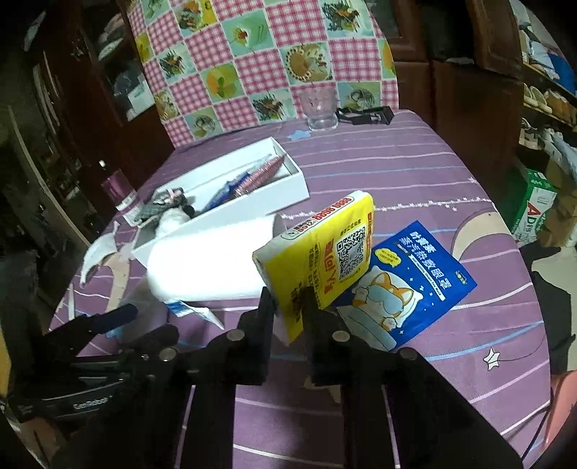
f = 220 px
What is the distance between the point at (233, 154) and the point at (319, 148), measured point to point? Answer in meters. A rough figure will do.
0.17 meters
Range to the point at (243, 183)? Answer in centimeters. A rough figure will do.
26 centimeters
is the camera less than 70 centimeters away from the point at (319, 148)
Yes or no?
yes
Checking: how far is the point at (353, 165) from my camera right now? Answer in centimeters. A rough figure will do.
32 centimeters
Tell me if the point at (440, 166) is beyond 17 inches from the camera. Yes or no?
no
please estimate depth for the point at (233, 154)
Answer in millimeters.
404 millimeters
